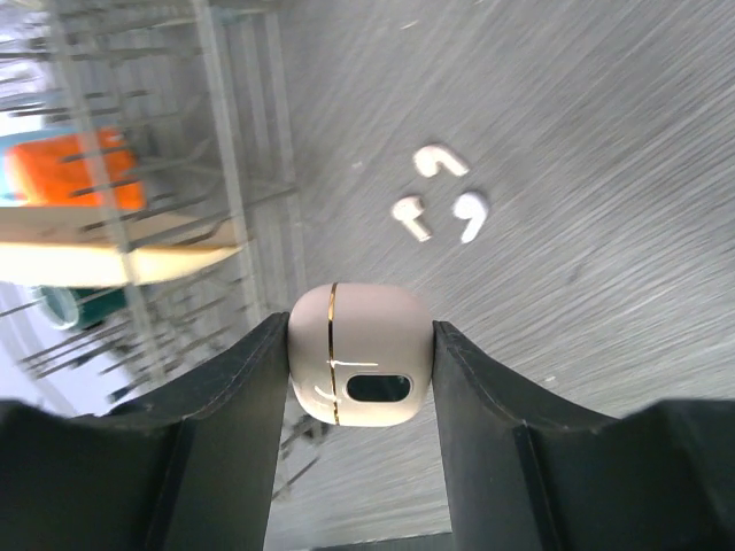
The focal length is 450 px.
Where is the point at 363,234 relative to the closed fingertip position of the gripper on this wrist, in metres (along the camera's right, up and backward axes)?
(-0.001, 0.048, -0.187)

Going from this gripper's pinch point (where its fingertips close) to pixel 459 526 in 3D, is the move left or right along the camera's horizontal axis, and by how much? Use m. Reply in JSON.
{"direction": "right", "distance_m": 0.022}

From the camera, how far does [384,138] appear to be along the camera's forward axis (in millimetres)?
294

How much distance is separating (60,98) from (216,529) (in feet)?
1.518

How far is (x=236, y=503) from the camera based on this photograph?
82 millimetres

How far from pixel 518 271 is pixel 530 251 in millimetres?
15

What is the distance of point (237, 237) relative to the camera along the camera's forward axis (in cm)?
29.0

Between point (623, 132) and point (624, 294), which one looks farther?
point (624, 294)

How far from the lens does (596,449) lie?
44mm

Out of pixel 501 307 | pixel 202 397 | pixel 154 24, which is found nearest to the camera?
pixel 202 397

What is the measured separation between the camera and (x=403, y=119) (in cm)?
28.1

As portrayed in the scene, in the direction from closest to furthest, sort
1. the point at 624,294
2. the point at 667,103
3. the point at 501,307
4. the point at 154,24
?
the point at 667,103 → the point at 624,294 → the point at 501,307 → the point at 154,24

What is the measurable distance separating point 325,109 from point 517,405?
0.925ft

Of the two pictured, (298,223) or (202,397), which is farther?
(298,223)

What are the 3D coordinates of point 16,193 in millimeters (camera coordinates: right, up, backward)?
(-343, 79, -432)

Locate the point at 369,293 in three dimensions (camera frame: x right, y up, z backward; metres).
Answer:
(0.000, -0.006, -0.137)

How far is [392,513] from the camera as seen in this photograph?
0.452 meters

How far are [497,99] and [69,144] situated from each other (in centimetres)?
37.2

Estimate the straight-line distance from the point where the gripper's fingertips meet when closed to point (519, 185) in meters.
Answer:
0.150

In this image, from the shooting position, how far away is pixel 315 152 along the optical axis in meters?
0.335

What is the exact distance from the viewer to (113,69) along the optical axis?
41.5 cm

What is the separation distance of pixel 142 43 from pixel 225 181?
13.8 cm

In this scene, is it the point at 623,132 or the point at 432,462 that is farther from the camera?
the point at 432,462

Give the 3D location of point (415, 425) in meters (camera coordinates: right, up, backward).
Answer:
(0.039, -0.128, -0.381)

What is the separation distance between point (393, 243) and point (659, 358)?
0.574ft

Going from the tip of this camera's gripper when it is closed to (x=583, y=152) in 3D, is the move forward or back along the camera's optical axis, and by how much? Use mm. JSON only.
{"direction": "forward", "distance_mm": 76}

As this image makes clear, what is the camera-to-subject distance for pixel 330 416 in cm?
14.2
